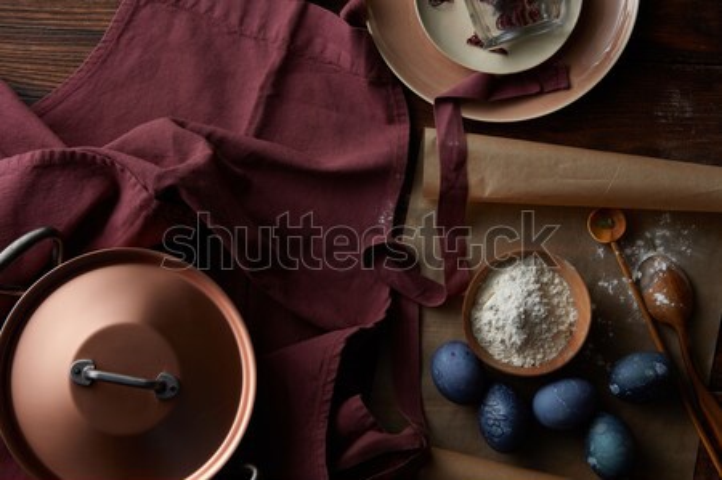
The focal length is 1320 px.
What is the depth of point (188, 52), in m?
1.204
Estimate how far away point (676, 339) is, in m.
1.174
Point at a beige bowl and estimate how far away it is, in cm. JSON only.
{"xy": [576, 301], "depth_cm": 115.1}
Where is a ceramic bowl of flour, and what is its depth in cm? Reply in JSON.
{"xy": [527, 313], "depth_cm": 113.2}
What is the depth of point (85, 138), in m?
1.187
